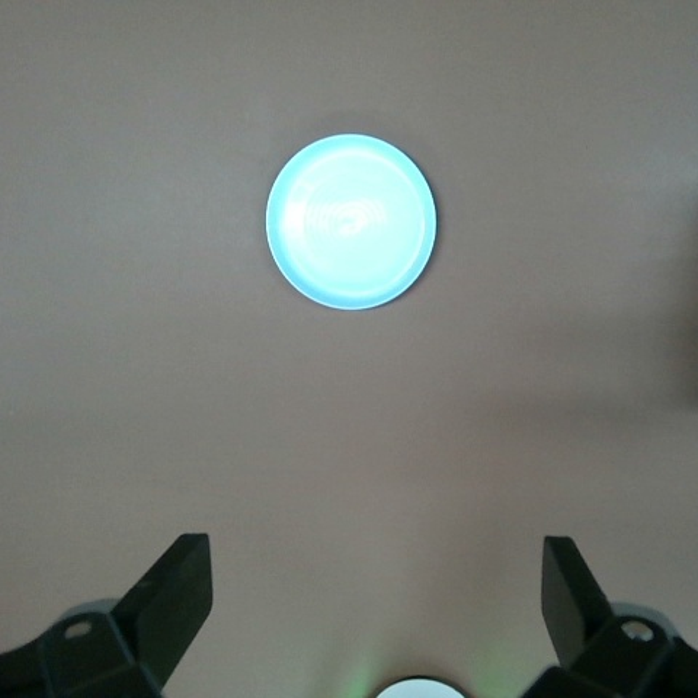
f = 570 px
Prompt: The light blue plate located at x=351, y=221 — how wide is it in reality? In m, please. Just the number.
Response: 0.18

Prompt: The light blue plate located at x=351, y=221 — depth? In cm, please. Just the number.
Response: 62

